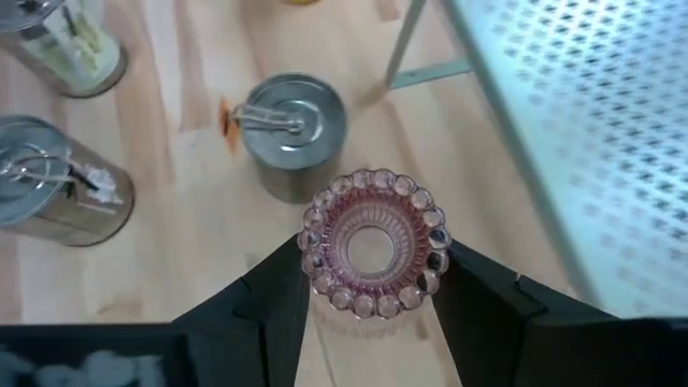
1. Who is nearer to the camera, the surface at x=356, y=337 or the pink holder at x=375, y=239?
the pink holder at x=375, y=239
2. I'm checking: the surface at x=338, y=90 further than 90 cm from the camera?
no
